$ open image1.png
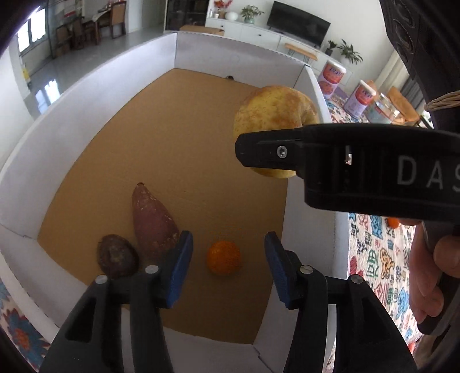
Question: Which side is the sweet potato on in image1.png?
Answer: Left.

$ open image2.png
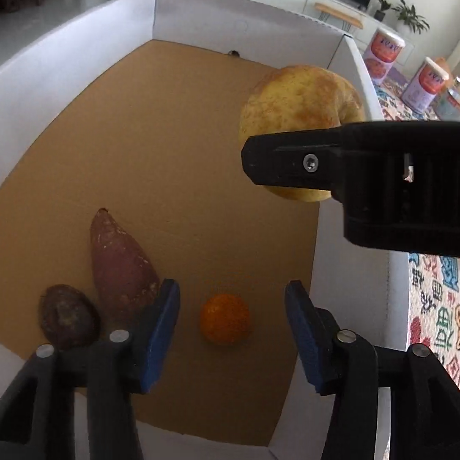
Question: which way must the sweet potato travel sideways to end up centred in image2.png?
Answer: Right.

